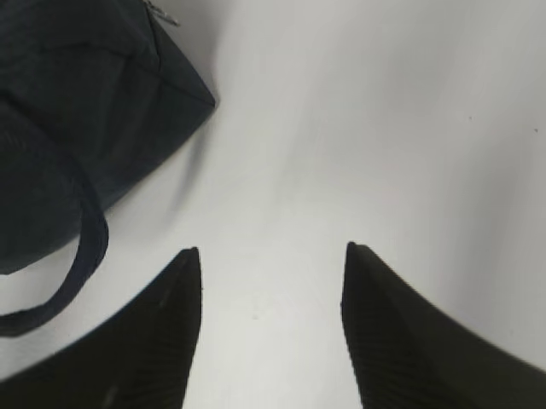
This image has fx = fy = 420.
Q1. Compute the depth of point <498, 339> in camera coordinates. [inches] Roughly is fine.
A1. 12 inches.

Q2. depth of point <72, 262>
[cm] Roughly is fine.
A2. 35 centimetres.

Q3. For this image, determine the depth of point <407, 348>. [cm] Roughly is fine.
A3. 7 centimetres.

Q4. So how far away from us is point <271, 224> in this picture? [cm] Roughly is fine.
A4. 33 centimetres.

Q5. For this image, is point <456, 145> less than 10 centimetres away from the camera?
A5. No.

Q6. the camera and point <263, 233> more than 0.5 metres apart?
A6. No.

